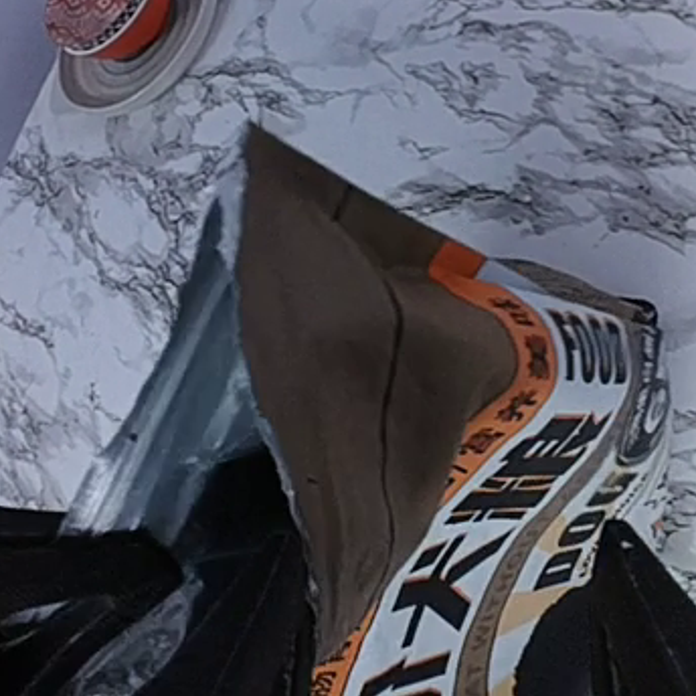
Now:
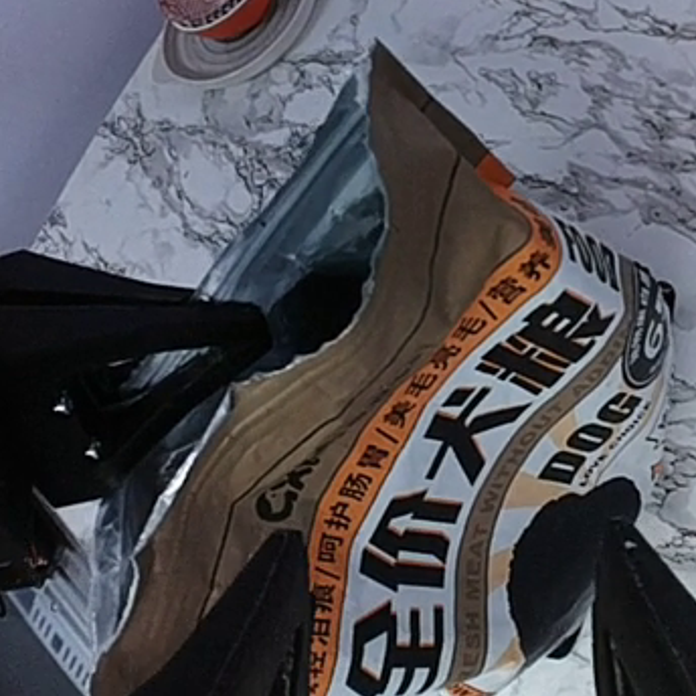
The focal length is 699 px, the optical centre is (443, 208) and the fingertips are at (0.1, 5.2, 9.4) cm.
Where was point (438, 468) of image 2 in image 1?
[414, 632]
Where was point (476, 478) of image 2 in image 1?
[462, 621]
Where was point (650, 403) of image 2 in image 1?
[648, 473]
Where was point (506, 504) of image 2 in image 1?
[501, 632]
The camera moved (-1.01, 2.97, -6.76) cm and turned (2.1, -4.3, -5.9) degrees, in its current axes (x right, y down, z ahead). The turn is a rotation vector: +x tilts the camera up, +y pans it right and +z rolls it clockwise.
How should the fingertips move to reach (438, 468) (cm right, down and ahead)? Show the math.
Match in image 1: (414, 632)
Lens distortion: too large to triangulate
Depth ≈ 22.9 cm
Right of the camera ≈ -0.2 cm
Down from the camera ≈ 8.9 cm
From the fingertips = (right, down, depth) - fingertips = (-0.2, 8.9, 22.9) - (0.1, 5.2, 9.4) = (-0.3, 3.7, 13.5) cm
Between the fingers? no
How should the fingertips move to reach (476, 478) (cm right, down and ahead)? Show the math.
Match in image 1: (462, 621)
Lens distortion: too large to triangulate
Depth ≈ 24.5 cm
Right of the camera ≈ 1.2 cm
Down from the camera ≈ 10.0 cm
From the fingertips = (right, down, depth) - fingertips = (1.2, 10.0, 24.5) - (0.1, 5.2, 9.4) = (1.1, 4.8, 15.1) cm
Between the fingers? no
